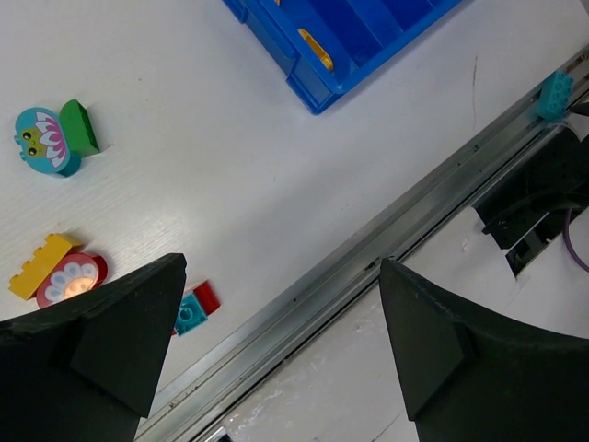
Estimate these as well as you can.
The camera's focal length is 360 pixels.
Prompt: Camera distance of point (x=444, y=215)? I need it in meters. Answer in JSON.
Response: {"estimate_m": 0.486}

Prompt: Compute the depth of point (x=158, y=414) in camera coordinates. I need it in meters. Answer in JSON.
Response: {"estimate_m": 0.386}

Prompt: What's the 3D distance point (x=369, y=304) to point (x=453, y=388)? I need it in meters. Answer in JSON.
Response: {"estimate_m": 0.366}

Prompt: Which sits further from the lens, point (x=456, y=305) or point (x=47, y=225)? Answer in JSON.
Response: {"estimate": "point (x=47, y=225)"}

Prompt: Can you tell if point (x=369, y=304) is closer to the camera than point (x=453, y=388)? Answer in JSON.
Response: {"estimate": false}

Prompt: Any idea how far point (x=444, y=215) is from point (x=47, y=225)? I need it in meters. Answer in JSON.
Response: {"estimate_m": 0.469}

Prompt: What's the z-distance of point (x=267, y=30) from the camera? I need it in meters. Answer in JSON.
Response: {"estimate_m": 0.364}

